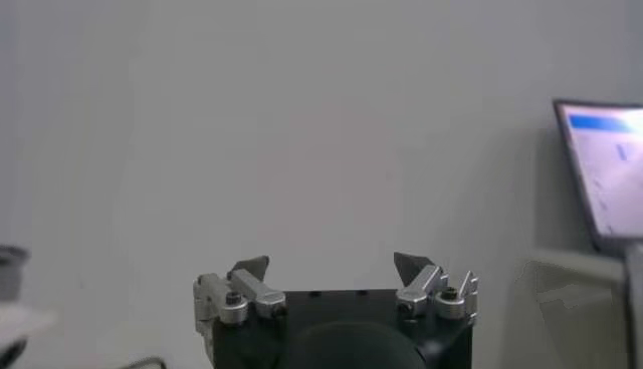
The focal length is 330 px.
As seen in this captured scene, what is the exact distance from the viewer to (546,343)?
22.63 inches

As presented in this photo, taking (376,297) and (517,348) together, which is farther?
(517,348)

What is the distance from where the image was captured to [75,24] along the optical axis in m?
0.538

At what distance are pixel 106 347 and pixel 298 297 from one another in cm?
51.7

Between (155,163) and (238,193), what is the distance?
143 mm

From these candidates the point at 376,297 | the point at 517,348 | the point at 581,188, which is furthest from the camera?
the point at 517,348

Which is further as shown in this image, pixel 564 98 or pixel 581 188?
pixel 564 98

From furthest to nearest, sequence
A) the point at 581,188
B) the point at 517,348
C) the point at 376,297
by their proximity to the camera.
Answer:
the point at 517,348 > the point at 581,188 > the point at 376,297

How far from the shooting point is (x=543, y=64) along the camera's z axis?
24.00 inches

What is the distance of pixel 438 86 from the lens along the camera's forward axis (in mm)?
585

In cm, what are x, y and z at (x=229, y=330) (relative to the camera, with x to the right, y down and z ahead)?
(-3.8, 5.7, 13.4)

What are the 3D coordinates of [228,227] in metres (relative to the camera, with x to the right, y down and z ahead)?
(-0.155, 0.060, 0.538)

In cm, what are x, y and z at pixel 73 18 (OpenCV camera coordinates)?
(-41.1, -28.3, 53.9)

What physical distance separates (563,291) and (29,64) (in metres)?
0.914

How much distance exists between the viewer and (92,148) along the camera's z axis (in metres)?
0.529

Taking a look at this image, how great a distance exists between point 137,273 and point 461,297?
1.718ft

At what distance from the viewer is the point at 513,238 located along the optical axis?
1.911 feet

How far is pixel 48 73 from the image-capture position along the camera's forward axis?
0.530 metres

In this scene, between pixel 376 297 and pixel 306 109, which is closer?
pixel 376 297

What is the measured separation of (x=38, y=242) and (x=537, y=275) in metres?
0.834

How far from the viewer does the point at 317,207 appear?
0.553 metres

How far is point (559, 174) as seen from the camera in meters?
0.600

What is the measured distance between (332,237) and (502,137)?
35.6 centimetres
